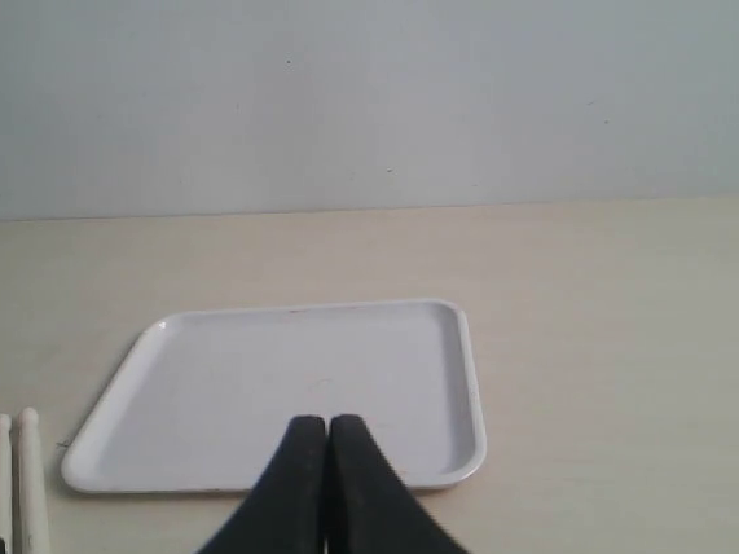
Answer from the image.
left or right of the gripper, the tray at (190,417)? left
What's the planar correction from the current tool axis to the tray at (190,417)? left 88 mm, down 164 mm
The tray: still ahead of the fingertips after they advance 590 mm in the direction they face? no
